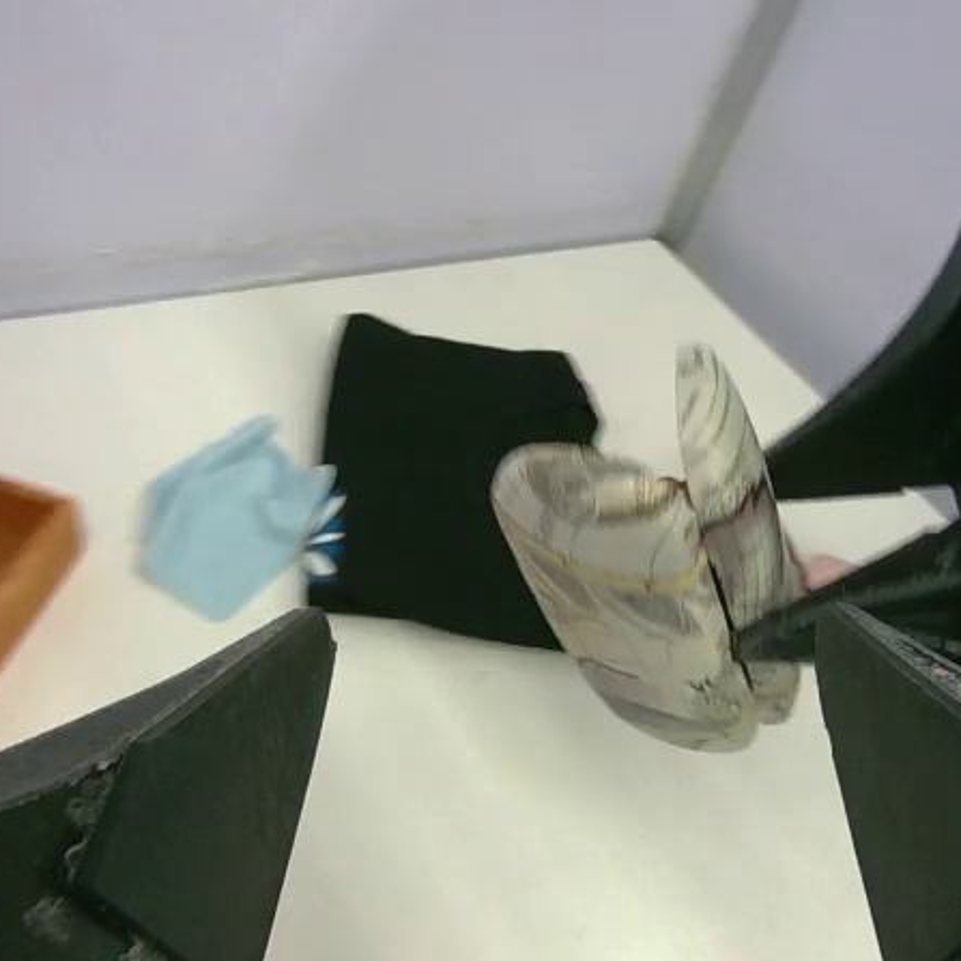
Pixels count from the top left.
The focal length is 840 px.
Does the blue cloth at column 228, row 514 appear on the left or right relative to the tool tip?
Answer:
Left
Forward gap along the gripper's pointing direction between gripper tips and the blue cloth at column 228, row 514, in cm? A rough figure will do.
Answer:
26 centimeters
